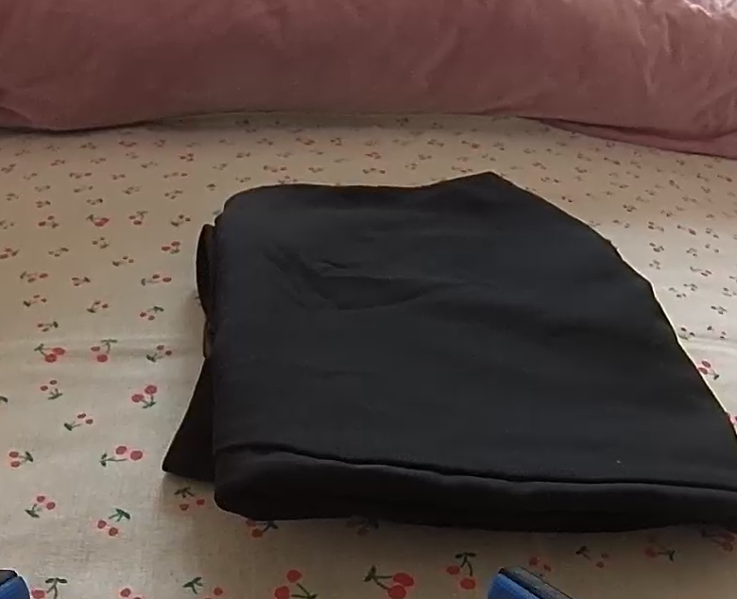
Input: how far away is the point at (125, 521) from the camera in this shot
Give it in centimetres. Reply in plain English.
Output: The estimated depth of the point at (125, 521) from the camera is 24.9 cm.
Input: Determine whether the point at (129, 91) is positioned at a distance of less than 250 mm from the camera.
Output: No.
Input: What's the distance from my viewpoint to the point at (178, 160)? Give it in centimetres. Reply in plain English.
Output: From the lens, the point at (178, 160) is about 55.0 cm away.
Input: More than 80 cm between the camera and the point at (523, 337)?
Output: No.
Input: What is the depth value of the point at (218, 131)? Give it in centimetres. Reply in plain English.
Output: Seen from the camera, the point at (218, 131) lies at a depth of 62.2 cm.
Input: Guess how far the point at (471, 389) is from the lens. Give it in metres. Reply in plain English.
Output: The point at (471, 389) is at a depth of 0.290 m.
